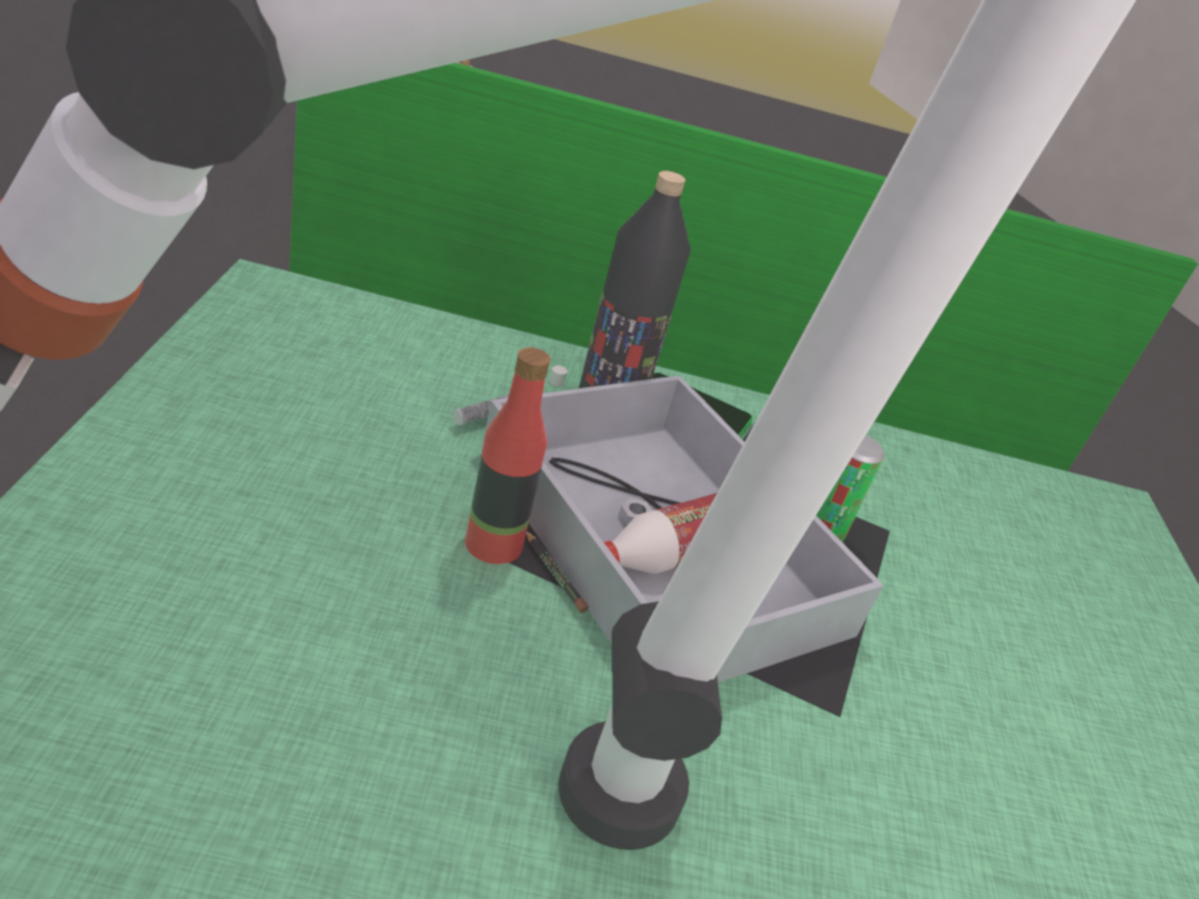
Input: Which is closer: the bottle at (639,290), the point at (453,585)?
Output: Going with the point at (453,585).
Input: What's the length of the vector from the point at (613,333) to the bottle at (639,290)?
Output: Estimated: 67 mm.
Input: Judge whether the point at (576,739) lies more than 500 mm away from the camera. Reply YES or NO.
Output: YES
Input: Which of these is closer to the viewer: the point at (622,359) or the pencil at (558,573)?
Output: The pencil at (558,573) is nearer the lens.
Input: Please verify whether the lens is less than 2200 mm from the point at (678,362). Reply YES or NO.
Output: YES
